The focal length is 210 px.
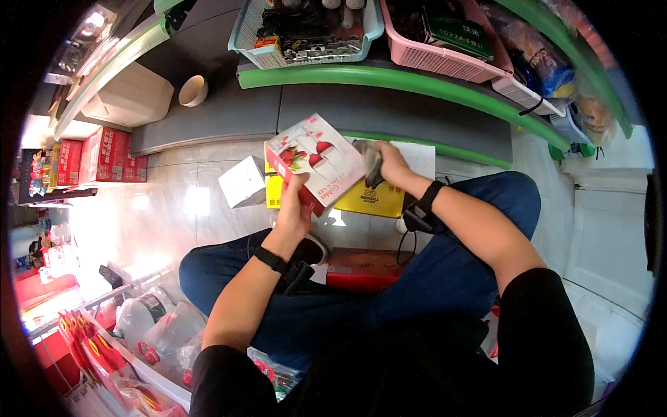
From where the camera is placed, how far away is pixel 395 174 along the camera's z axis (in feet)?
1.429

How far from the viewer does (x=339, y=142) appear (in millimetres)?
463

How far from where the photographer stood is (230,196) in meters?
0.626

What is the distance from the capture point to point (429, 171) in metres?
0.583

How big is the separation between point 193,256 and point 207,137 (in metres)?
0.606

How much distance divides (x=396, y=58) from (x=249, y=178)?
518mm

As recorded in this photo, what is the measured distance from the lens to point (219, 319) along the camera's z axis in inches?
11.52

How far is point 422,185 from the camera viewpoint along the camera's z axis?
41.9cm

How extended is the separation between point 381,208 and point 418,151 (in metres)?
0.209

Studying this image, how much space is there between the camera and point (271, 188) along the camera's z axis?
597 mm

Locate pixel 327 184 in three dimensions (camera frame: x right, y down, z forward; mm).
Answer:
(-15, -77, 421)

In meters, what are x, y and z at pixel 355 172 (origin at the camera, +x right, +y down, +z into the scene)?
(0.043, -0.109, 0.451)

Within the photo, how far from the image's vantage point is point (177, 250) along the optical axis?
3.149 feet

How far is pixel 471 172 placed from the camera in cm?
78.6

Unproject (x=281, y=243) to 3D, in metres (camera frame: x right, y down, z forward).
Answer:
(-0.099, 0.038, 0.388)
